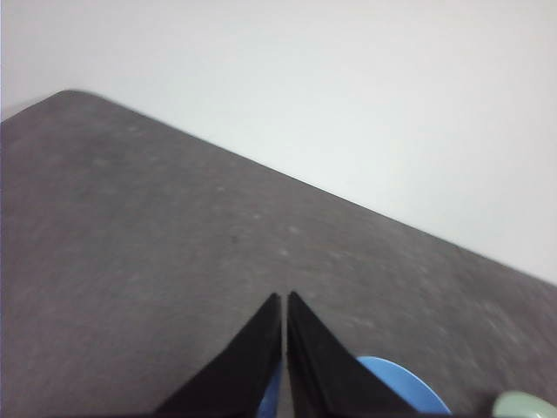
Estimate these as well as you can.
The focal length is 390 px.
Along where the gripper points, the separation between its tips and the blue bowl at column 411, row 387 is 201 mm.
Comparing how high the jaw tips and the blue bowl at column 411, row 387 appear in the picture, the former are higher.
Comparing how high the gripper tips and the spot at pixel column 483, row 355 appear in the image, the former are higher.
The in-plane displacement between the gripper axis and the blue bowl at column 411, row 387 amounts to 123 mm to the right and 231 mm down.
